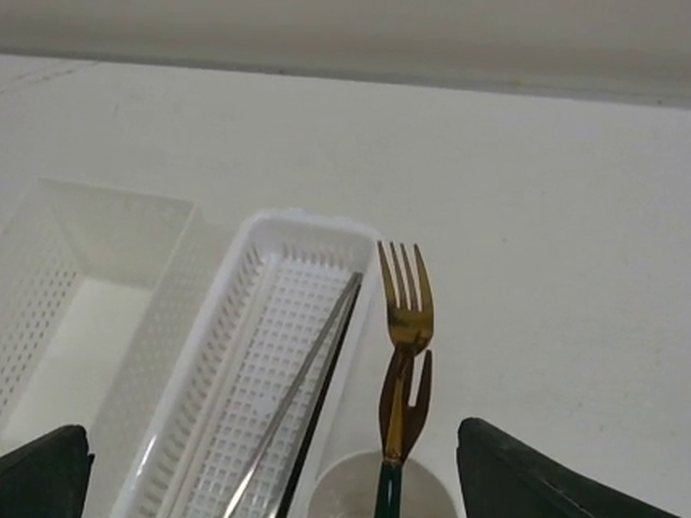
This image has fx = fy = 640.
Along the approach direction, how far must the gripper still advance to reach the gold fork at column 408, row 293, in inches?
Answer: 5.0 in
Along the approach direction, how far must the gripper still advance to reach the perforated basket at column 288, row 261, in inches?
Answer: 11.1 in
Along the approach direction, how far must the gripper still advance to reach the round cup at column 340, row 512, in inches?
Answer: 3.6 in
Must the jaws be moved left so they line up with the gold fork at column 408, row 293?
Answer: no
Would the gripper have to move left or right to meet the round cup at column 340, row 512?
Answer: right
